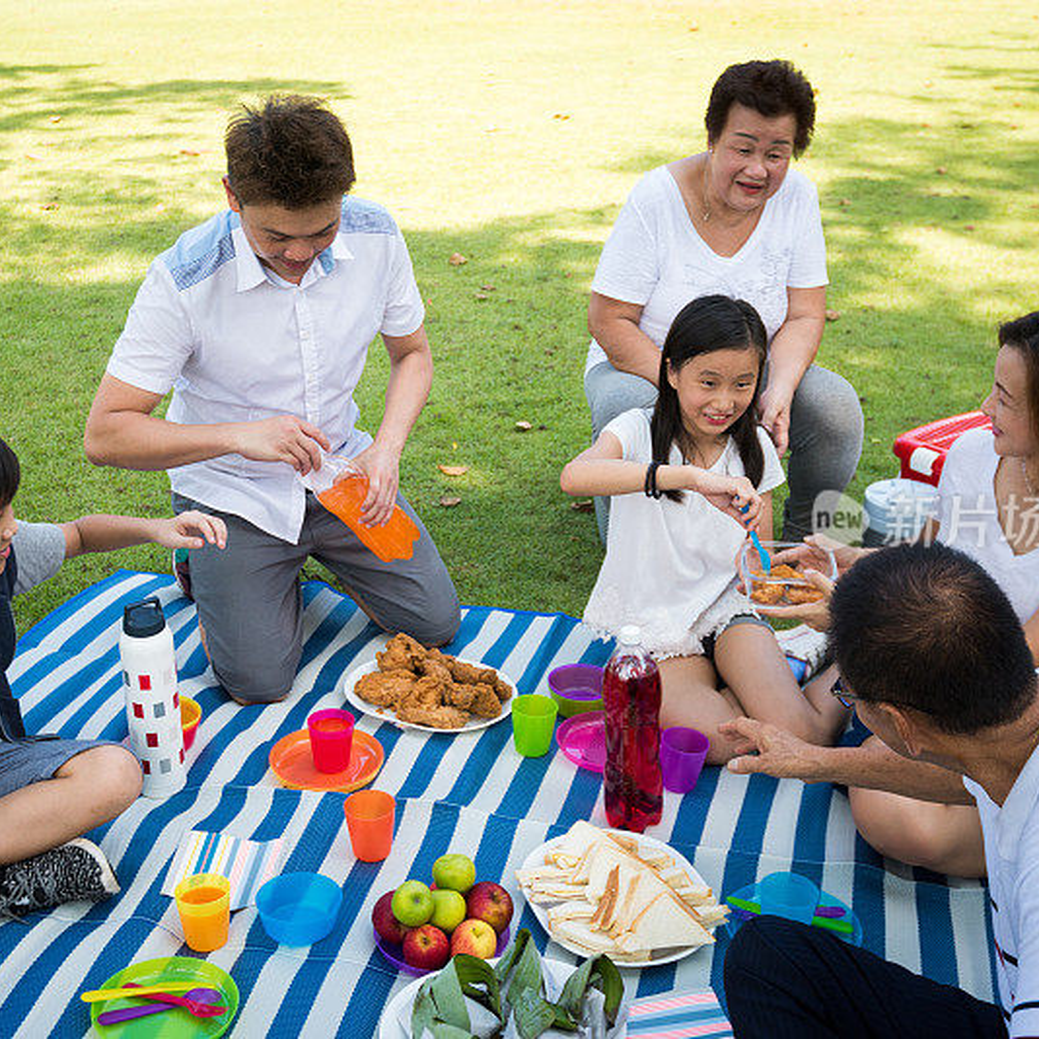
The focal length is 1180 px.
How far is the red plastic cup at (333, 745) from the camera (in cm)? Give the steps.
Endpoints: (330, 708), (330, 774)
Actual span ≈ 20.3 cm
Span in pixels = 774 − 708 = 66 px
Distance from the camera = focal length × actual span / span in pixels = 1180 × 20.3 / 66 = 362.9 cm
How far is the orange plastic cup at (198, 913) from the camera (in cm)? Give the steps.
Endpoints: (202, 874), (202, 953)
Actual span ≈ 19.8 cm
Span in pixels = 953 − 874 = 79 px
Distance from the camera = focal length × actual span / span in pixels = 1180 × 19.8 / 79 = 295.7 cm
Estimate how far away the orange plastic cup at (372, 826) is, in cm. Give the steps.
Endpoints: (369, 789), (369, 863)
Actual span ≈ 20.2 cm
Span in pixels = 863 − 789 = 74 px
Distance from the camera = focal length × actual span / span in pixels = 1180 × 20.2 / 74 = 322.1 cm
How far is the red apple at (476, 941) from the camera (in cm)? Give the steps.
Endpoints: (450, 939), (497, 938)
Actual span ≈ 11.2 cm
Span in pixels = √((497 − 450)² + (939 − 938)²) = 47 px
Distance from the camera = focal length × actual span / span in pixels = 1180 × 11.2 / 47 = 281.2 cm
